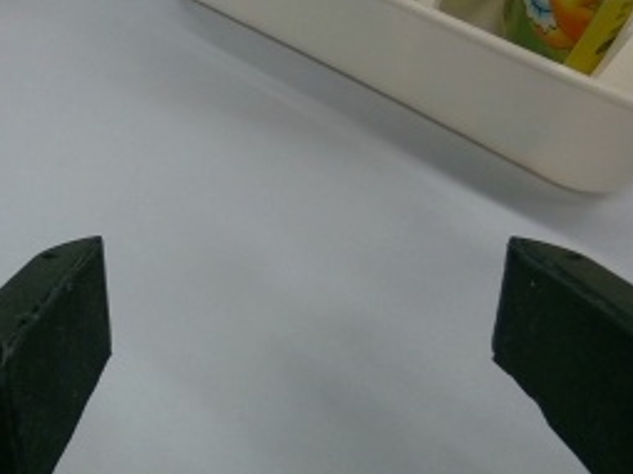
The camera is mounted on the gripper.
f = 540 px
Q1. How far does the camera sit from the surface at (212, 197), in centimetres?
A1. ~18.7 cm

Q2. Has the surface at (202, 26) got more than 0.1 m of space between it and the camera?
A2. yes

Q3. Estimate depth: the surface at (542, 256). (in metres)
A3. ~0.092 m

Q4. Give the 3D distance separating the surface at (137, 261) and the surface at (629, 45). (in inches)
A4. ~8.8 in

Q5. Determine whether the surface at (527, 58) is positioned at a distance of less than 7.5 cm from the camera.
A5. no

